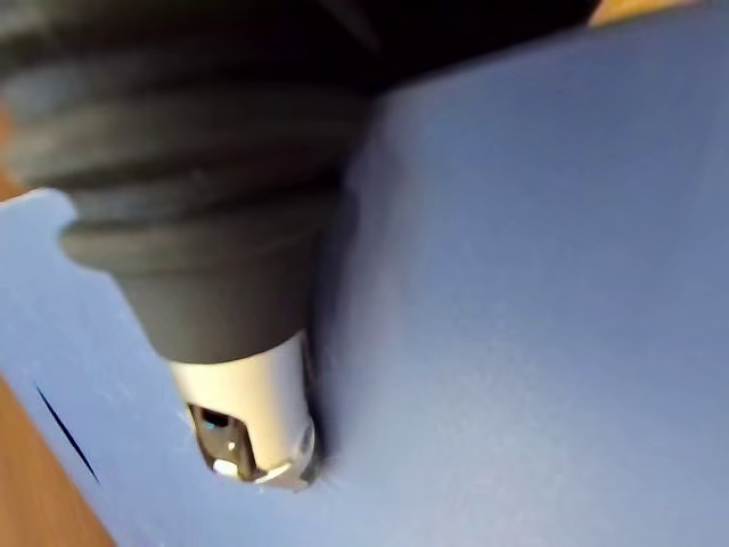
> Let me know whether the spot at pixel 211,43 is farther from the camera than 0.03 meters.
Yep.
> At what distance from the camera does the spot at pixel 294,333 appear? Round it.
0.08 meters.
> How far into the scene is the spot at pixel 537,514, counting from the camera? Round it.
0.12 meters.
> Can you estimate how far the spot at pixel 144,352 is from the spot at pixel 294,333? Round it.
0.14 meters.
